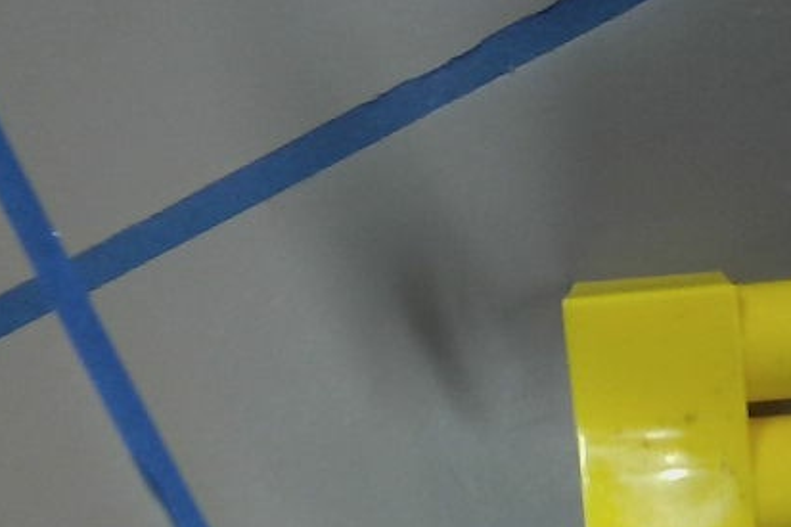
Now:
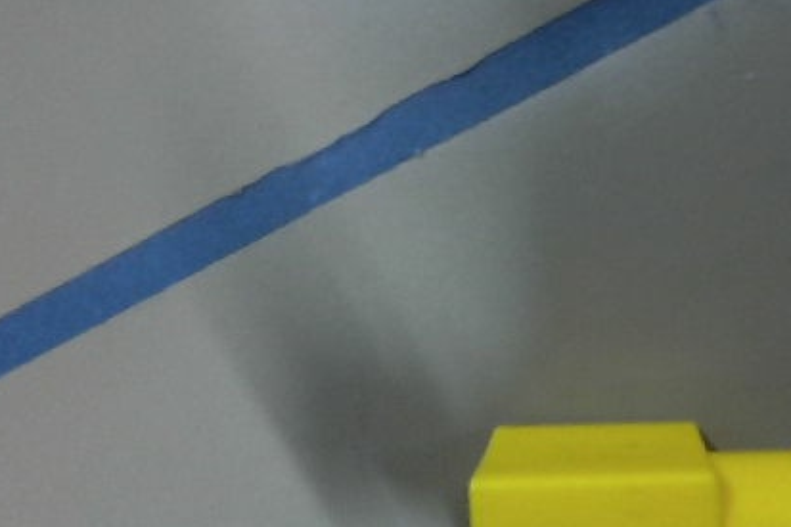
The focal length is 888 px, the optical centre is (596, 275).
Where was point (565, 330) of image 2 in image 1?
[619, 203]
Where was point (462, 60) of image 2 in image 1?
[544, 1]
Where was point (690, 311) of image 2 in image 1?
[711, 188]
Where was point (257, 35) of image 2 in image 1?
out of view
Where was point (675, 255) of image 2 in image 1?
[700, 147]
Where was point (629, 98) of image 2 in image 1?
[667, 29]
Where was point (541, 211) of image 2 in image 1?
[601, 114]
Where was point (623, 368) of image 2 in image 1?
[661, 232]
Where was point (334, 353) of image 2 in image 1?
[444, 222]
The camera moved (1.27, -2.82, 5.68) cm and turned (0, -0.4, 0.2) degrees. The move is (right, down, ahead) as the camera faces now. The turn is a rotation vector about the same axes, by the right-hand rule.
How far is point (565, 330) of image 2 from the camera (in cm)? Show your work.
Same point in image 1: (619, 203)
Lens distortion: small
With the camera's turn undone = (619, 203) rotated by (0, 0.4, -0.2) degrees = (625, 203)
Shift in y = 203 − 330 = -127 px
Pixels from centre = 203 − 275 = -72 px
Depth = (focal length × move down − pixels from centre × move ahead) ÷ shift = (888 × (-2.82) − (-72) × 5.68) ÷ (-127) = (-2504.16 − (-408.96)) ÷ (-127) = -2095.2 ÷ (-127) = 16.5 cm
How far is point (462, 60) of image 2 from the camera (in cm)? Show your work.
Same point in image 1: (544, 1)
Lens distortion: small
With the camera's turn undone = (544, 1) rotated by (0, 0.4, -0.2) degrees = (549, 1)
Shift in x = 549 − 462 = 87 px
Pixels from centre = 549 − 596 = -47 px
Depth = (focal length × move right − pixels from centre × move ahead) ÷ shift = (888 × 1.27 − (-47) × 5.68) ÷ 87 = (1127.76 − (-266.96)) ÷ 87 = 1394.72 ÷ 87 = 16.0 cm
